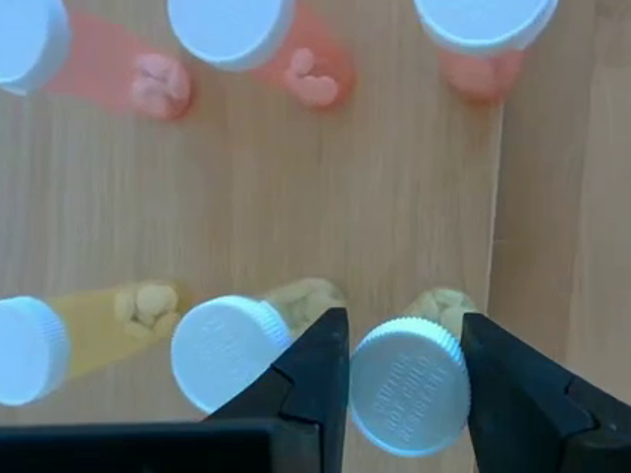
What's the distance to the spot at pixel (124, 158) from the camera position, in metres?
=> 0.196 m
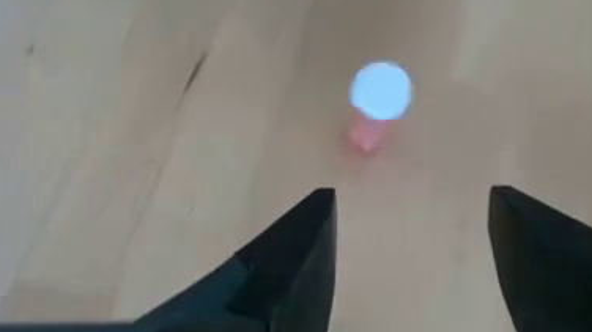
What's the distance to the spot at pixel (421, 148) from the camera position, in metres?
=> 0.283 m
